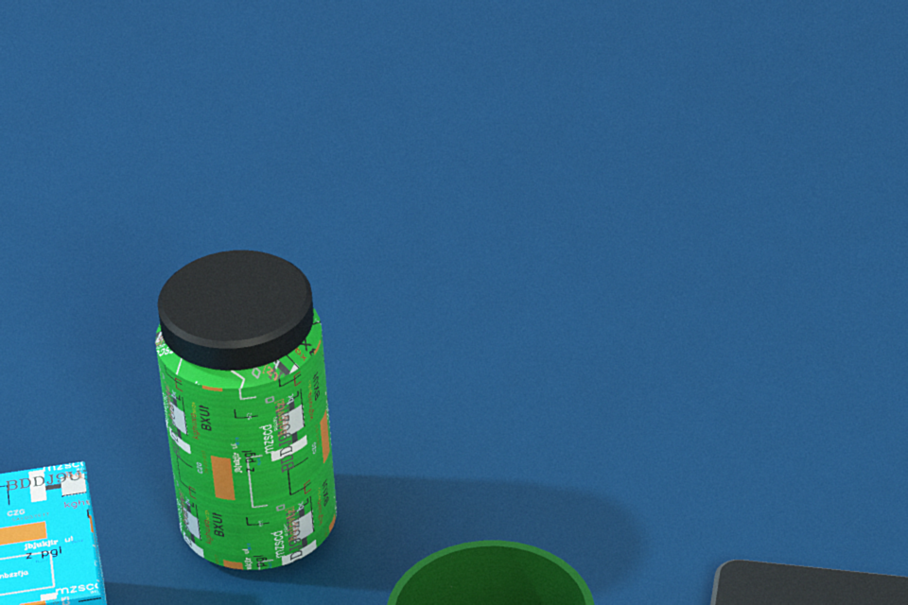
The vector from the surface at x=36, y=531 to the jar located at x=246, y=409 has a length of nine centimetres.
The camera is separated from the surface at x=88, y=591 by one hundred two centimetres.
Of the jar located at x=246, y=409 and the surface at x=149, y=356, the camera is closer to the jar located at x=246, y=409.
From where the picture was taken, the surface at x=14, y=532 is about one hundred five centimetres away.
